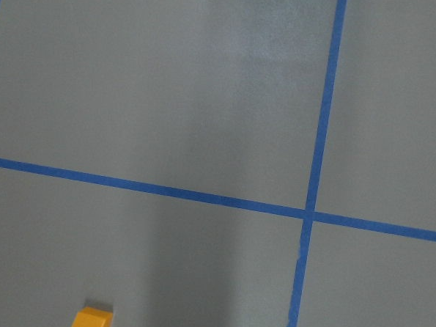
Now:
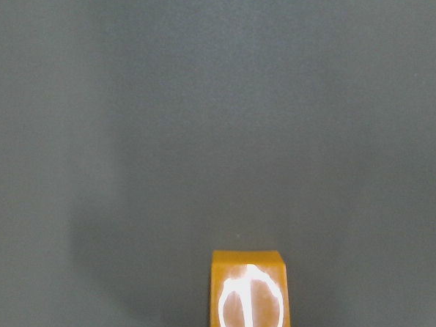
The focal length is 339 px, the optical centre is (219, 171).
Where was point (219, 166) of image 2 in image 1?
[89, 269]
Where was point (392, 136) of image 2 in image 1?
[163, 268]
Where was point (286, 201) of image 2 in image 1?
[115, 290]
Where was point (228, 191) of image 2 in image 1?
[91, 281]
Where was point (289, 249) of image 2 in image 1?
[113, 311]
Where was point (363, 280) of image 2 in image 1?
out of view
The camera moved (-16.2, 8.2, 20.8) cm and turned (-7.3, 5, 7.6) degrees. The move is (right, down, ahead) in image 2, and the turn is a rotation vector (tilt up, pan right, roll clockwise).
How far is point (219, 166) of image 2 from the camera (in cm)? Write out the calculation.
Same point in image 1: (89, 269)
Lens distortion: small
Without the rotation = (89, 269) rotated by (7.3, -5, -7.6) degrees = (70, 245)
Disparity in x = 70 − 219 = -149 px
Pixels from centre = 70 − 219 = -149 px
Depth = (focal length × move right − pixels from centre × move ahead) ÷ disparity = (339 × (-16.2) − (-149) × 20.8) ÷ (-149) = (-5491.8 − (-3099.2)) ÷ (-149) = -2392.6 ÷ (-149) = 16.1 cm
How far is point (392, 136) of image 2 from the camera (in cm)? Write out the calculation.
Same point in image 1: (163, 268)
Lens distortion: small
Without the rotation = (163, 268) rotated by (7.3, -5, -7.6) degrees = (145, 232)
Disparity in x = 145 − 392 = -247 px
Pixels from centre = 145 − 219 = -74 px
Depth = (focal length × move right − pixels from centre × move ahead) ÷ disparity = (339 × (-16.2) − (-74) × 20.8) ÷ (-247) = (-5491.8 − (-1539.2)) ÷ (-247) = -3952.6 ÷ (-247) = 16.0 cm
